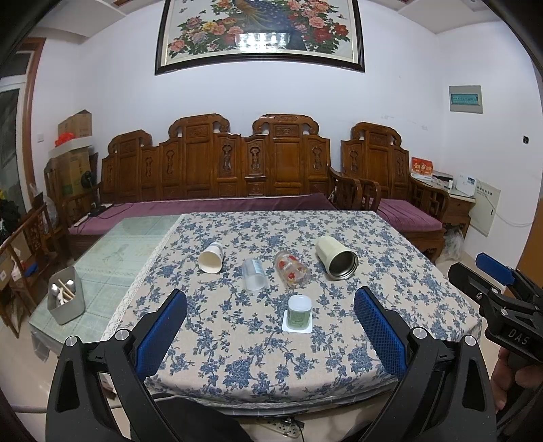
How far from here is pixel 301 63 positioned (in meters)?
1.287

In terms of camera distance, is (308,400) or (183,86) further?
(183,86)

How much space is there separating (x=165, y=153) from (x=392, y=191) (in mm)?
1980

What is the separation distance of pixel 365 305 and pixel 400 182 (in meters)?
1.922

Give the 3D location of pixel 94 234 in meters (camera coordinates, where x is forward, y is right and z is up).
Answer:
(1.026, -1.182, -0.022)

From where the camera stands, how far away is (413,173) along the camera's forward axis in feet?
5.163

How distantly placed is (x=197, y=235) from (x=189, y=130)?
1.143 metres

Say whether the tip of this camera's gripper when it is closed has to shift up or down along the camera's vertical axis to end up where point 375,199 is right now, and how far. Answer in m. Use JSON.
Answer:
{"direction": "up", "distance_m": 0.216}

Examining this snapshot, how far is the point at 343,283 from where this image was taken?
526 millimetres

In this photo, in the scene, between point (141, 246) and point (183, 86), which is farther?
point (183, 86)

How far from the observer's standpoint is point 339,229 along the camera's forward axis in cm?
82.2

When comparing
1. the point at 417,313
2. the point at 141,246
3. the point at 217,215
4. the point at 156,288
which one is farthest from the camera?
the point at 217,215

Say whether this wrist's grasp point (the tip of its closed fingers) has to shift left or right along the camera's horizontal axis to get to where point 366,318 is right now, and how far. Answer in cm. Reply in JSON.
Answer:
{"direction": "right", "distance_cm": 5.0}

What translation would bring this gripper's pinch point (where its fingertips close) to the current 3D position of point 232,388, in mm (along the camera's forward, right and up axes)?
(145, -65, -232)

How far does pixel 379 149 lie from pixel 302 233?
1.319 meters

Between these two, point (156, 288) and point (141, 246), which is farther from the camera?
point (141, 246)

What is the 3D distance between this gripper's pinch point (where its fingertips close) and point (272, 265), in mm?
484

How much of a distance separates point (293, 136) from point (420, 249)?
1.279m

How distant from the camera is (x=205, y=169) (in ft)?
5.080

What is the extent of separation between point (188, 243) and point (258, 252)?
265mm

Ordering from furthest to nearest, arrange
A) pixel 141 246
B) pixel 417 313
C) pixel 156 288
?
pixel 141 246, pixel 156 288, pixel 417 313

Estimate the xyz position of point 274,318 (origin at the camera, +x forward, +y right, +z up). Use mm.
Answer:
(428, 7, -190)

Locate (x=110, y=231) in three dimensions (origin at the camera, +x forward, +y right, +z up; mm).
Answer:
(803, -793, -1)

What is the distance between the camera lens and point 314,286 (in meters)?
0.523

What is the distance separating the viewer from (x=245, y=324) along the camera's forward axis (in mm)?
409

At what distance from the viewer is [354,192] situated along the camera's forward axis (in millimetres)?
1093

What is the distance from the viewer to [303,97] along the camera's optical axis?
1.414m
